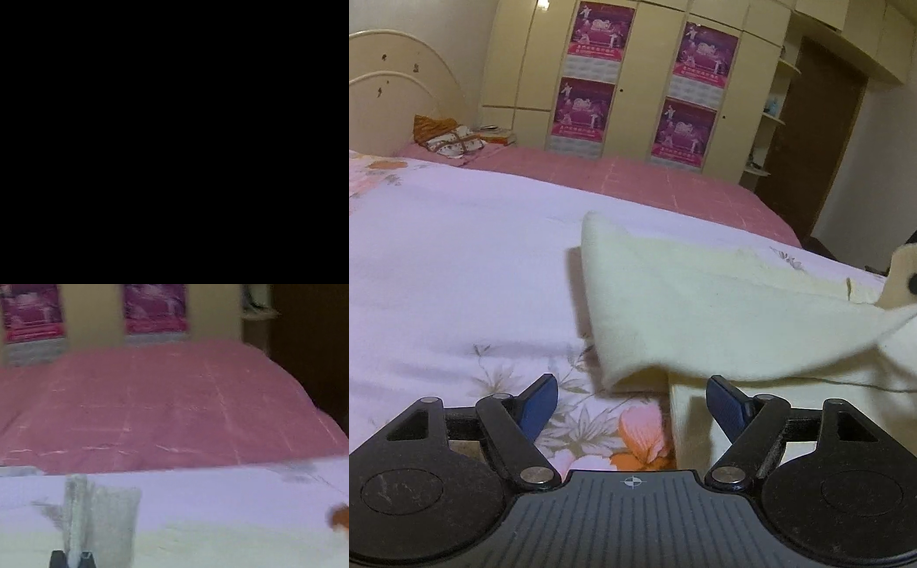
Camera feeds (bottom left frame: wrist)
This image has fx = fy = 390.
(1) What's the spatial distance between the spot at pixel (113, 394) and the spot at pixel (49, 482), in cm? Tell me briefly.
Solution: Roughly 95.0cm.
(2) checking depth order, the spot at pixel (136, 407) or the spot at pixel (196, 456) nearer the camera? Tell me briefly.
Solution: It looks like the spot at pixel (196, 456) is nearer.
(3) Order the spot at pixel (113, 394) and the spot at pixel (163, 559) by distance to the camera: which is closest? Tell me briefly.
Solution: Looks like the spot at pixel (163, 559).
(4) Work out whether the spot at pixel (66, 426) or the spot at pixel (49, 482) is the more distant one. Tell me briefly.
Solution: The spot at pixel (66, 426).
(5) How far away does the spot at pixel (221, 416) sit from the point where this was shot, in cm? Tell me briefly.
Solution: Approximately 111.7cm.
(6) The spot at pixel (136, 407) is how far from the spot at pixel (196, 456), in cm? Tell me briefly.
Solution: Looks like 33.9cm.
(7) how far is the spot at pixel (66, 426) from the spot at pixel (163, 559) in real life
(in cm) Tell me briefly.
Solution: Roughly 85.1cm in a straight line.
